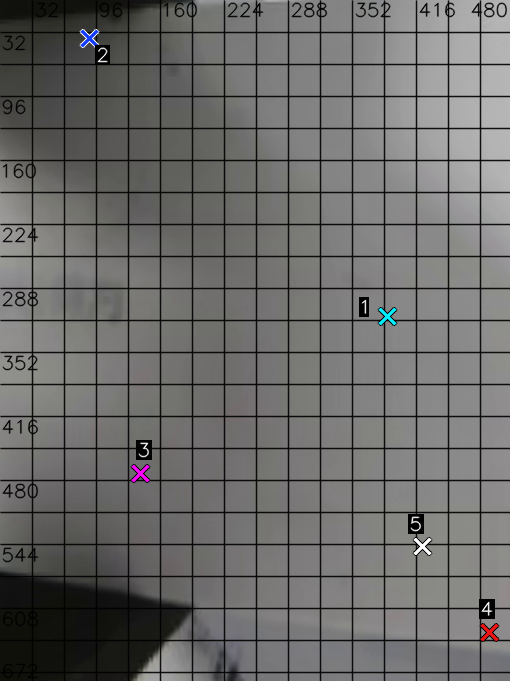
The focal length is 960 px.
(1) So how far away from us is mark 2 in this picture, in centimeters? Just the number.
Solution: 10.3
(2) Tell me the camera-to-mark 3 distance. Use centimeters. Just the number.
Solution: 10.2
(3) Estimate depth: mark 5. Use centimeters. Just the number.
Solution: 9.1
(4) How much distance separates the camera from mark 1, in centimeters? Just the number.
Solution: 9.1
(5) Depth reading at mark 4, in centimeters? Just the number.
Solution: 8.9
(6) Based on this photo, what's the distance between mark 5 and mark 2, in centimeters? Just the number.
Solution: 6.2
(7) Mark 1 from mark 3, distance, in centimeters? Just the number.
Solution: 3.1
